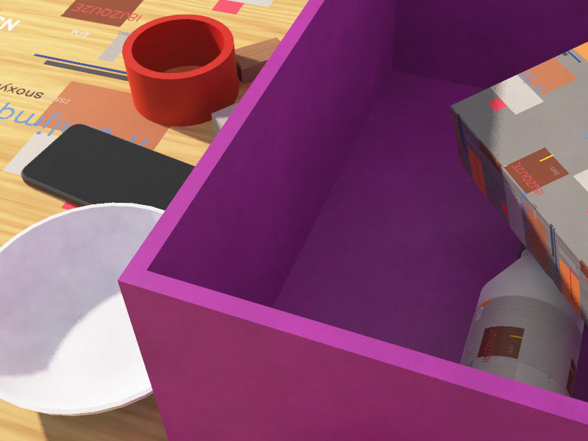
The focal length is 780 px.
Camera-wise, the bowl at (72, 312) or the phone at (105, 170), which is closer?
The nearer one is the bowl.
What's the z-distance of the spot at (417, 239) from the camera (m)?
Roughly 0.547 meters from the viewpoint.
I'm checking: the spot at (435, 259) further than 0.4 meters from the camera? (yes/no)
yes
